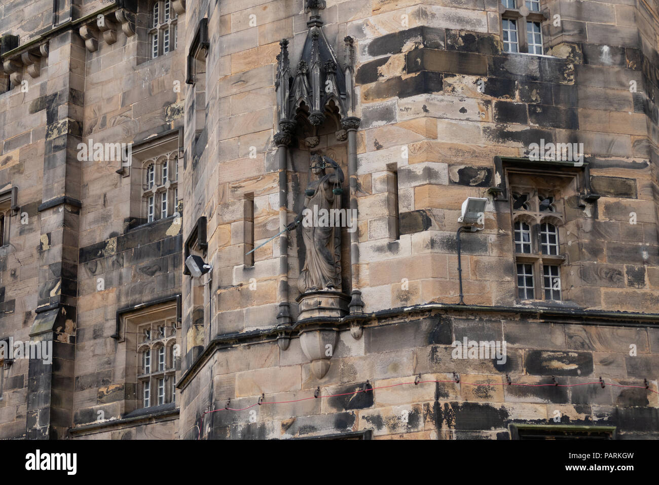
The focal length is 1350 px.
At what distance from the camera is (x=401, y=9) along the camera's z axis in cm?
1927

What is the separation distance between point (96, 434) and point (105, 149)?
5.97 metres

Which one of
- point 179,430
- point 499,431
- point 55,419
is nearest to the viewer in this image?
point 499,431

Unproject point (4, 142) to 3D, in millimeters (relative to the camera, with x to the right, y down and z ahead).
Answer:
(-7350, -2263, 30625)

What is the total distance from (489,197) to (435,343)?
2.33 meters

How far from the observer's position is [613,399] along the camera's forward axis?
17906 millimetres

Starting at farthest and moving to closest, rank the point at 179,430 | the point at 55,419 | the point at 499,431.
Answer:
the point at 55,419, the point at 179,430, the point at 499,431

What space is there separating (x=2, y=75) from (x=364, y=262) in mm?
15946

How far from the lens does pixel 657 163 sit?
64.8 ft

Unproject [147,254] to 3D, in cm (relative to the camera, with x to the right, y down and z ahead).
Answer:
(-360, 25, 2677)

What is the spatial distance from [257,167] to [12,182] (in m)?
11.8

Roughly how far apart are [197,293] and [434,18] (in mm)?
5840

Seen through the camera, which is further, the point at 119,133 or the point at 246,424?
the point at 119,133

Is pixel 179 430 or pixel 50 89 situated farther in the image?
pixel 50 89

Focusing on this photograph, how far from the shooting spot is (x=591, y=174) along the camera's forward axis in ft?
62.5

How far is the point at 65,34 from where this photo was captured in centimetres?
2964

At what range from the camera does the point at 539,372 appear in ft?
58.1

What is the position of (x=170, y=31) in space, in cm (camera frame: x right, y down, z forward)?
(-333, -443, 2842)

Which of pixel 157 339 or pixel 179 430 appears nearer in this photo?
pixel 179 430

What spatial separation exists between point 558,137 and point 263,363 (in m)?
5.22

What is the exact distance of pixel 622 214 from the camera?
1900 cm

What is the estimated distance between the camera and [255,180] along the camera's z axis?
64.5ft

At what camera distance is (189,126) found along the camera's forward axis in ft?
77.2
